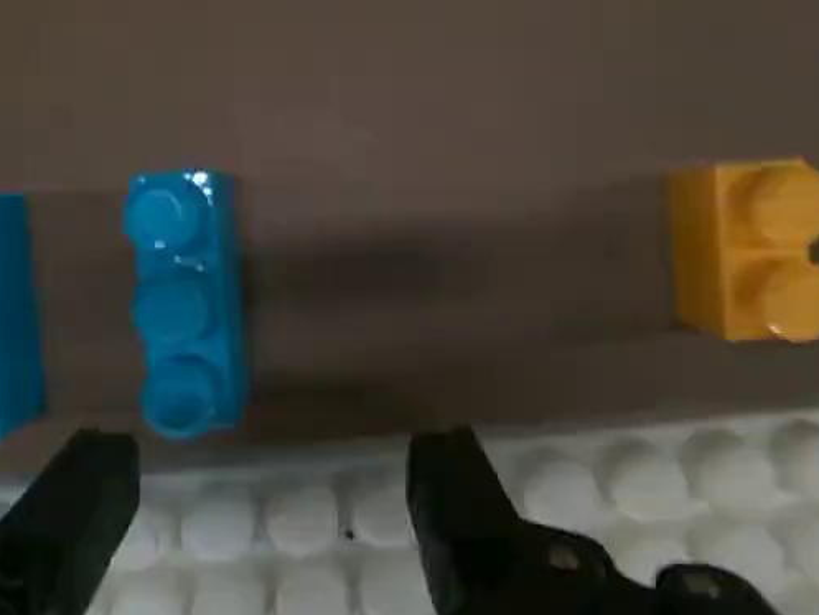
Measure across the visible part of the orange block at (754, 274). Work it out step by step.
Actual size ≈ 6.2 cm
Opposite edges: (750, 161), (757, 339)
Apparent size = √((757 - 750)² + (339 - 161)²) = 178 px
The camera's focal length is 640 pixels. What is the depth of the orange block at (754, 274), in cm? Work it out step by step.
Depth = focal length · actual size / apparent size = 640 · 6.2 / 178 = 22.3 cm
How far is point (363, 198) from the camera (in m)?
0.26
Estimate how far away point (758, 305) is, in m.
0.21
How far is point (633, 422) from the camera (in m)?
0.26
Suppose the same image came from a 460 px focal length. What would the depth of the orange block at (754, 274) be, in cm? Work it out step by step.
Depth = focal length · actual size / apparent size = 460 · 6.2 / 178 = 16.0 cm
